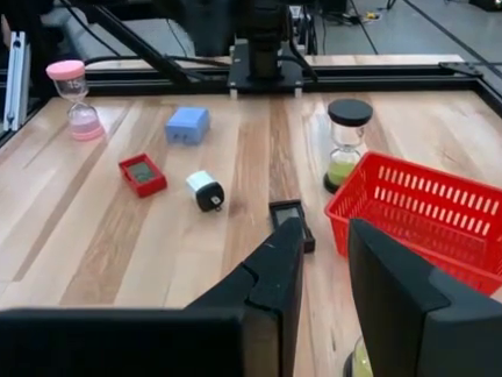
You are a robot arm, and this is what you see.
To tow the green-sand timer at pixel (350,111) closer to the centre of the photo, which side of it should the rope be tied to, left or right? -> left
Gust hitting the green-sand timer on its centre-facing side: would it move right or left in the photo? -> right
